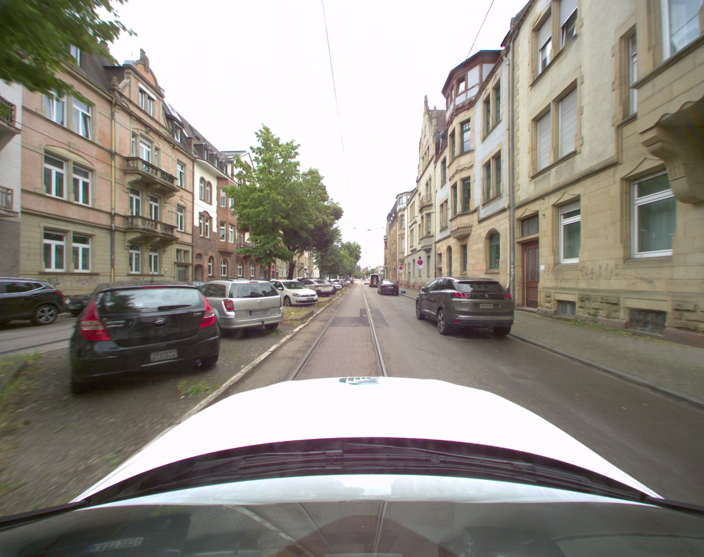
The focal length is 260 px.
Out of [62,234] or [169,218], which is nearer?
[62,234]

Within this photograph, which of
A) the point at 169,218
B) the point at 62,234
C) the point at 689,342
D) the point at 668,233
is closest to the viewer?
the point at 689,342

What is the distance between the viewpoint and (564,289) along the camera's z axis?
28.4ft

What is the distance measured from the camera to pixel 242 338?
6476 millimetres

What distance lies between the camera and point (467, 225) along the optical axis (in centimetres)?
1582

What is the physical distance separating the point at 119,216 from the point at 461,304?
2057 centimetres

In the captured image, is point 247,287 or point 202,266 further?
point 202,266

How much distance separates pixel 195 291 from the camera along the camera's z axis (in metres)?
4.43

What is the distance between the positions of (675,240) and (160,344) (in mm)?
9938

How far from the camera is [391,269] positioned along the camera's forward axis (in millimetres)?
55568

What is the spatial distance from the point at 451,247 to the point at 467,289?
14.4 metres

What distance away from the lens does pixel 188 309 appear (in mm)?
4119

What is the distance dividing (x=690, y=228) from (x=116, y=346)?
406 inches

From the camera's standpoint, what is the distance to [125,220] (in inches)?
663

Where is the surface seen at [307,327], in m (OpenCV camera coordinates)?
(-1.55, 1.54, 8.22)

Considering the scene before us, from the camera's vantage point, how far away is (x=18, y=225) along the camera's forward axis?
11540 mm

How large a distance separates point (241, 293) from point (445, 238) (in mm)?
17725

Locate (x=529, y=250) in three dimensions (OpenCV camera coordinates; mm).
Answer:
(7197, -1096, 11007)

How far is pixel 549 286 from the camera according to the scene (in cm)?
939

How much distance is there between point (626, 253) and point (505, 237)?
5633 millimetres

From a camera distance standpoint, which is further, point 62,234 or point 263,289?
point 62,234

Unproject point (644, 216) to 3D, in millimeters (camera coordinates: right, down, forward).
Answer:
(7470, -1558, 6831)

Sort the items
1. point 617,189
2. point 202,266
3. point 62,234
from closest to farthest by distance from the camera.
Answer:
point 617,189 < point 62,234 < point 202,266
